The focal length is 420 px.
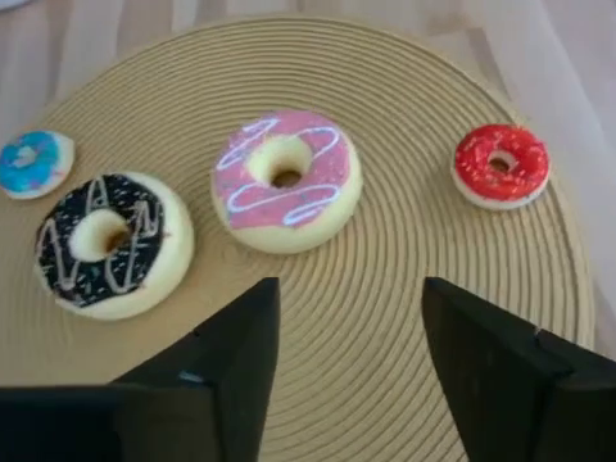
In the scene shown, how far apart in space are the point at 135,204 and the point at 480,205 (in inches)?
7.26

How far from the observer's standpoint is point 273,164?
0.230 metres

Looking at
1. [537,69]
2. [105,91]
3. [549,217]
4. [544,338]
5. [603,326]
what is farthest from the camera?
[105,91]

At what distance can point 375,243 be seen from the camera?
0.224 metres

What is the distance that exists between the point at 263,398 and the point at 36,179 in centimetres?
24.3

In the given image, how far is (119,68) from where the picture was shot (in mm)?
305

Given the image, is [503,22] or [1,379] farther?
[503,22]

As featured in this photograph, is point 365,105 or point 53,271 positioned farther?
point 365,105

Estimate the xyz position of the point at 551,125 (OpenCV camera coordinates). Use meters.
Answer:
(0.144, -0.062, 0.240)

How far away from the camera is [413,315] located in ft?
0.679

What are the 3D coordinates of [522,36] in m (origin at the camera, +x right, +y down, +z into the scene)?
(0.142, -0.129, 0.268)

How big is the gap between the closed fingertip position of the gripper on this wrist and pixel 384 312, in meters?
0.106

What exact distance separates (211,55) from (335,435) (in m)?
0.256

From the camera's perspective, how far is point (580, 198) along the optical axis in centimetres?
22.0

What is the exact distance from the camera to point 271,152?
22.7 cm

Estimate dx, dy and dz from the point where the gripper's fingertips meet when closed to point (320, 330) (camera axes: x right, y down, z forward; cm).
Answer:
(-0.8, 3.2, 10.2)

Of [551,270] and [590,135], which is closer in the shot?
[551,270]

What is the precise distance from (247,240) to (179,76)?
0.149m

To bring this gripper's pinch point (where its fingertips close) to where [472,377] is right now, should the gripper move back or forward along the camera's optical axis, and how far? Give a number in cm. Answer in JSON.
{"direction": "back", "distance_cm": 2.6}

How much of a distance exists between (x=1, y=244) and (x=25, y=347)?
0.230 feet

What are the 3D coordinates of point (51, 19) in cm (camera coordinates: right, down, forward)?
(-20.8, -17.1, 34.0)

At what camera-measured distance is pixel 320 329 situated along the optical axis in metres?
0.211

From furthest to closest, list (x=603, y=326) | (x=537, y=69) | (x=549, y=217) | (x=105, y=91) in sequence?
1. (x=105, y=91)
2. (x=537, y=69)
3. (x=549, y=217)
4. (x=603, y=326)

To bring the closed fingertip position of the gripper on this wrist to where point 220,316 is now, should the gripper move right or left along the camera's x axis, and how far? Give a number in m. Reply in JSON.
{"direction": "left", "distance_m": 0.031}

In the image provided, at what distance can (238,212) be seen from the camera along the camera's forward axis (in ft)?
0.697

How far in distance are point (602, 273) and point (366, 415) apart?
13.7 centimetres

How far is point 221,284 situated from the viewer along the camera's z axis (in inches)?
8.98
